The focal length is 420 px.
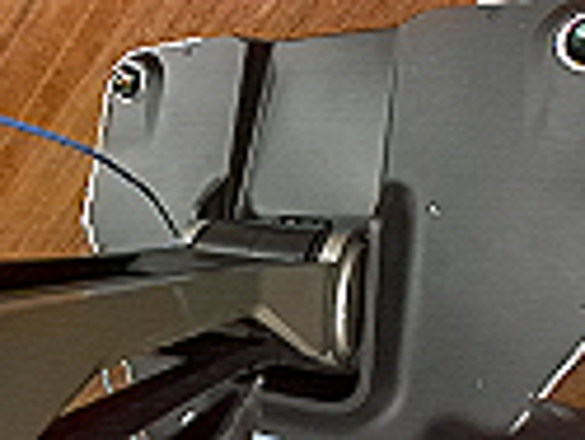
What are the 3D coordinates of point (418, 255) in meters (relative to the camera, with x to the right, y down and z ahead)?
(0.121, 0.034, 0.395)

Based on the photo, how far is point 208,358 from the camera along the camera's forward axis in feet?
0.916

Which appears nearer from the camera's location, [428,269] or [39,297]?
[39,297]

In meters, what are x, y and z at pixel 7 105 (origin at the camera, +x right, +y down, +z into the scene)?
(-0.678, -0.275, 1.067)

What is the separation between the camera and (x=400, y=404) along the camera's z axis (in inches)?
15.01

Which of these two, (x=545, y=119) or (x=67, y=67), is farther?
(x=67, y=67)

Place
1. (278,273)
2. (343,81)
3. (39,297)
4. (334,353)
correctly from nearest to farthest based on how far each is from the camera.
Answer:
(39,297) → (278,273) → (334,353) → (343,81)

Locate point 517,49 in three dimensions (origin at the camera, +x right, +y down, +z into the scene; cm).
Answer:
(21.4, -16.4, 38.7)

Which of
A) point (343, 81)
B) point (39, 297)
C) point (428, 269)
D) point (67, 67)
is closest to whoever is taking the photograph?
point (39, 297)

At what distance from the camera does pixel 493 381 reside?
1.174ft

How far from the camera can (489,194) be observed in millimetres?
381

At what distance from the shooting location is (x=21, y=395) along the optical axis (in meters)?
0.156

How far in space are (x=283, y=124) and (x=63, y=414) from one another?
0.405 metres

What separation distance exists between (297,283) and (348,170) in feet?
0.683

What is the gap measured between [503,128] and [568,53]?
0.275ft

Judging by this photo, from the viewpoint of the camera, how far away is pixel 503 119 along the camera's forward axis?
15.15 inches

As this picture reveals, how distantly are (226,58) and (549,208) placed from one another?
0.404 metres

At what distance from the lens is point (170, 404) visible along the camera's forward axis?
8.30 inches

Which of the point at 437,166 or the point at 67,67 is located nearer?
the point at 437,166

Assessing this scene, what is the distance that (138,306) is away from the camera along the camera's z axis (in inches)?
7.48

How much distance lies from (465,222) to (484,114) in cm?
10.6

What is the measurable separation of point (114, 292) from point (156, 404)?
6.4 centimetres

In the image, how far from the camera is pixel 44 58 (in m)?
1.009
